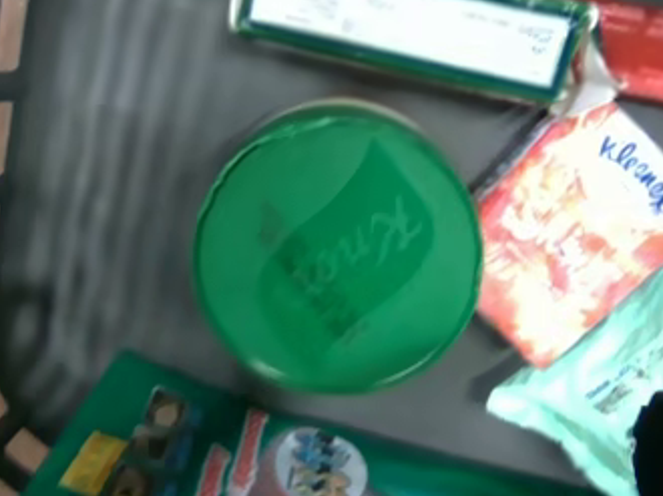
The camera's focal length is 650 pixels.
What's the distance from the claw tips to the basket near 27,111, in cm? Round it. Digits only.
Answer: 16
